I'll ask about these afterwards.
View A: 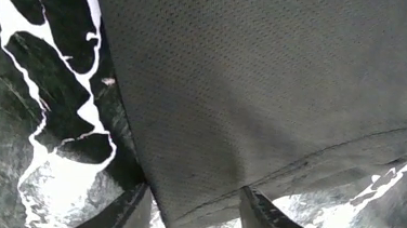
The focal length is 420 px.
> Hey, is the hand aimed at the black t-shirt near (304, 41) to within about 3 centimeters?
no
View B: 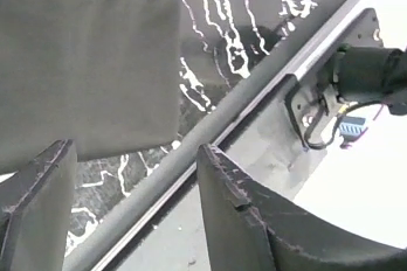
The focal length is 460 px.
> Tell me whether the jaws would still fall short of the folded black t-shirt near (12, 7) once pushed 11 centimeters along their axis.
yes
